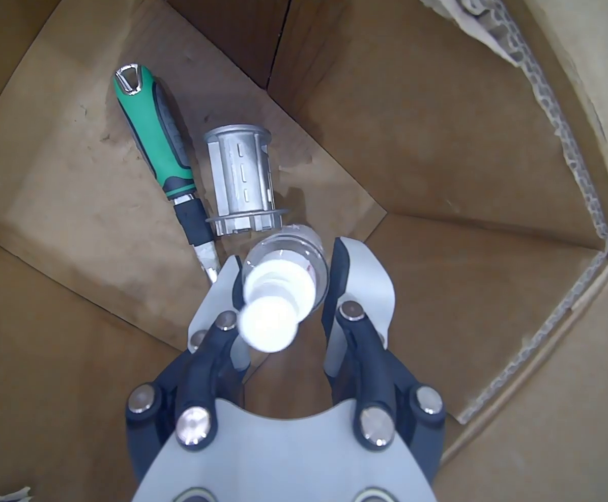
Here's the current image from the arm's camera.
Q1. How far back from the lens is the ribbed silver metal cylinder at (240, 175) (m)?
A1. Close to 0.151 m.

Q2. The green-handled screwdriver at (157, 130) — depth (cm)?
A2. Somewhere near 15.3 cm.

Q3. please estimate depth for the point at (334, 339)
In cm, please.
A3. Its depth is about 8.9 cm.

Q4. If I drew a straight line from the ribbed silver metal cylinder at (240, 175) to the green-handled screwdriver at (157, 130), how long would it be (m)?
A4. The distance is about 0.065 m.

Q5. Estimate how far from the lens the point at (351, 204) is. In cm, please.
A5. The camera is 22.3 cm from the point at (351, 204).

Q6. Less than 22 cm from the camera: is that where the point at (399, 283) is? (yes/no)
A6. Yes

